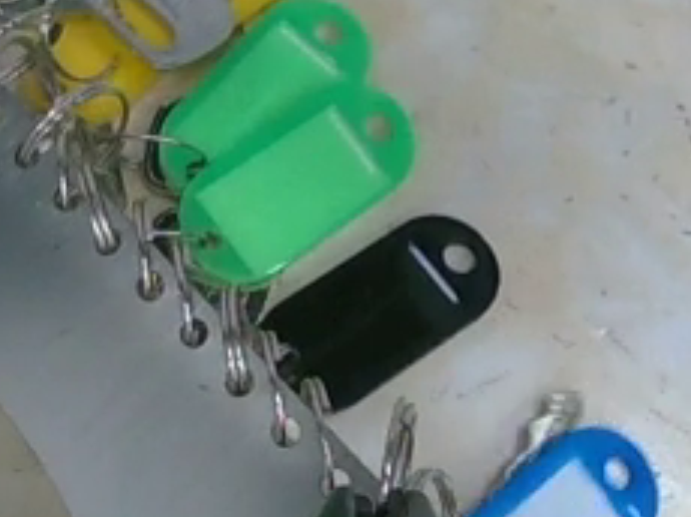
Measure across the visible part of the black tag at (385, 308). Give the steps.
Actual size ≈ 2.2 cm
Opposite edges: (352, 256), (418, 360)
Apparent size = sqrt((418 - 352)^2 + (360 - 256)^2) = 123 px
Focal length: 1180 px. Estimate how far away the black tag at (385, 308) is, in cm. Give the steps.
Distance from the camera = focal length * actual size / apparent size = 1180 * 2.2 / 123 = 21.1 cm
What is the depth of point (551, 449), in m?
0.201
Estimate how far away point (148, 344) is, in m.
0.179
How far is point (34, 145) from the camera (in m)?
0.182
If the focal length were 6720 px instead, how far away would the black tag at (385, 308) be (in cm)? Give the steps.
Distance from the camera = focal length * actual size / apparent size = 6720 * 2.2 / 123 = 120.2 cm
